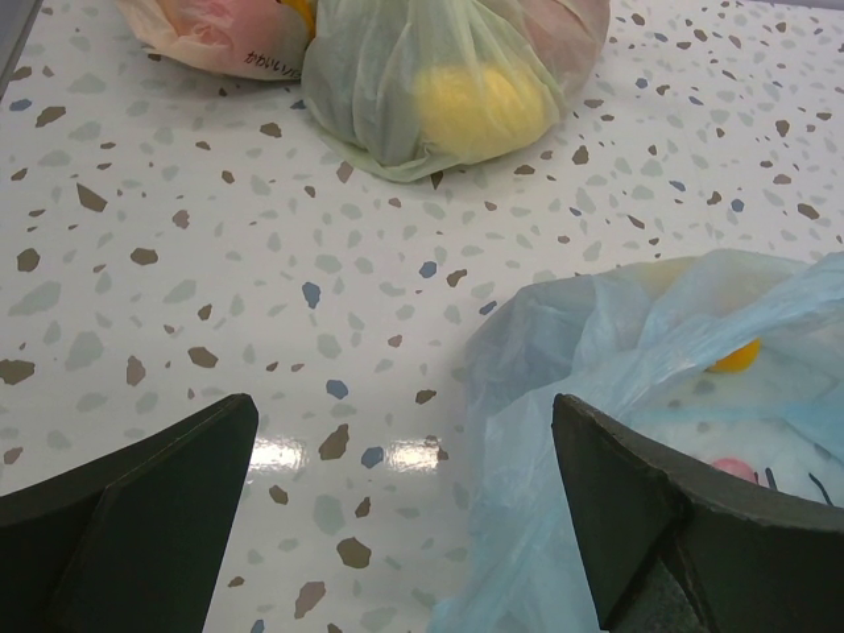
**Question:** State whether the round yellow fruit at 482,112 appears left or right of the gripper.
**Answer:** right

**Question:** How far forward until the jaws are level with the round yellow fruit at 482,112, in cm? Don't use digits.
**Answer:** twenty-six centimetres

